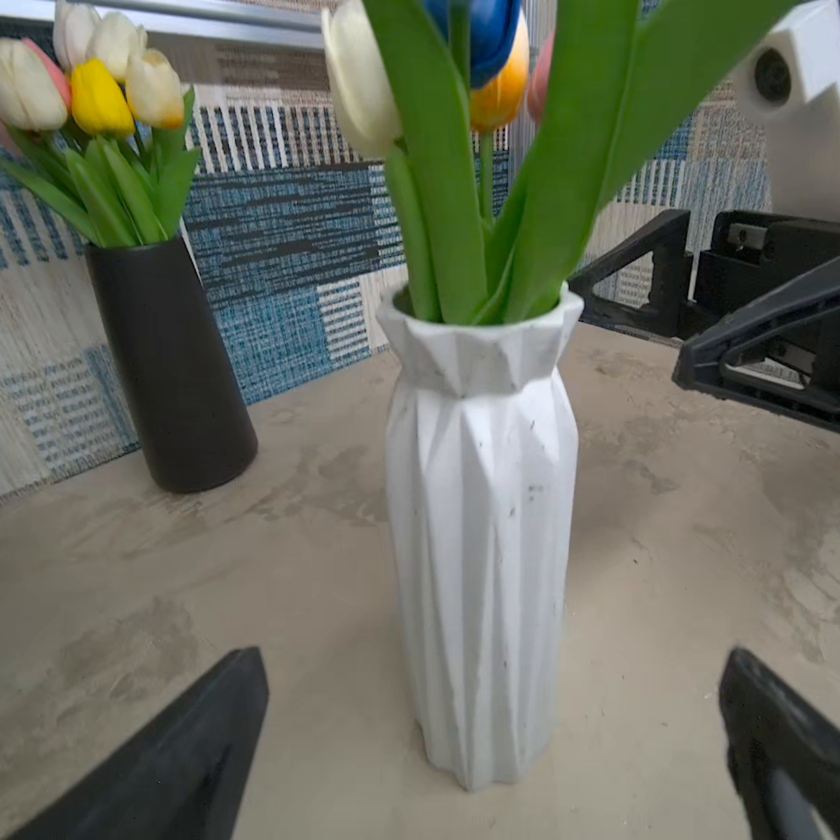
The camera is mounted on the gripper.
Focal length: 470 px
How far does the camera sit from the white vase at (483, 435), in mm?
163 millimetres
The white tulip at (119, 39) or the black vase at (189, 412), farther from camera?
The black vase
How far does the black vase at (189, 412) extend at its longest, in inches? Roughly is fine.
8 inches
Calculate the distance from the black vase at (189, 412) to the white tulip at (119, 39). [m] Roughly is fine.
0.26 metres
